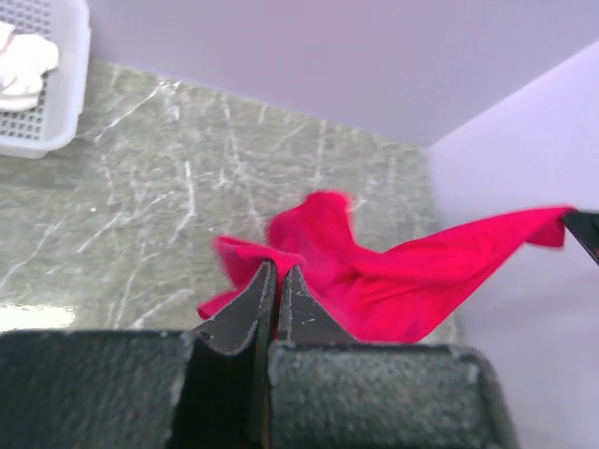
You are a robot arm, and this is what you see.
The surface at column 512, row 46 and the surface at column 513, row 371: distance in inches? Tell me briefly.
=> approx 26.4 in
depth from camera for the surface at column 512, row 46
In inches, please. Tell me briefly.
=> Close to 27.8 in.
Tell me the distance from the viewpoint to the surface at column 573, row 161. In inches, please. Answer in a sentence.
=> It's roughly 28.4 in from the lens.
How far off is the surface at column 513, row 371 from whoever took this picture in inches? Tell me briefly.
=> 30.7 in or so.
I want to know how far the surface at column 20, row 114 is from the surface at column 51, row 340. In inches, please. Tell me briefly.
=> About 24.9 in apart.
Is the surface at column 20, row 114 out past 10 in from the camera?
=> Yes.
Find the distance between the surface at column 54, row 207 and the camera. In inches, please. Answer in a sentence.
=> It's roughly 20.0 in from the lens.
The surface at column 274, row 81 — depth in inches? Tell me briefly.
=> Roughly 28.4 in from the viewpoint.
